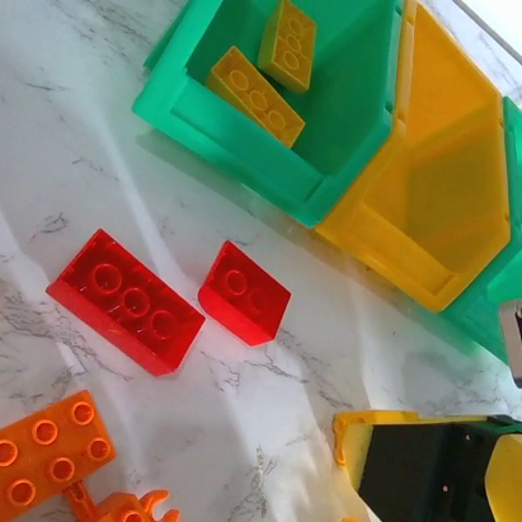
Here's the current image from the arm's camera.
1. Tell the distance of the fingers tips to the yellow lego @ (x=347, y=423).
0.195 m
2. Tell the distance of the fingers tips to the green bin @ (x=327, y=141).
0.243 m
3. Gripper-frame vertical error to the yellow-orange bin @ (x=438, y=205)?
down by 0.048 m
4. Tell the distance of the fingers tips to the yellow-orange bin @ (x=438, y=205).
0.336 m
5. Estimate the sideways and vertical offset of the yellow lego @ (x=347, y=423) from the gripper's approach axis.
right by 0.060 m and down by 0.122 m
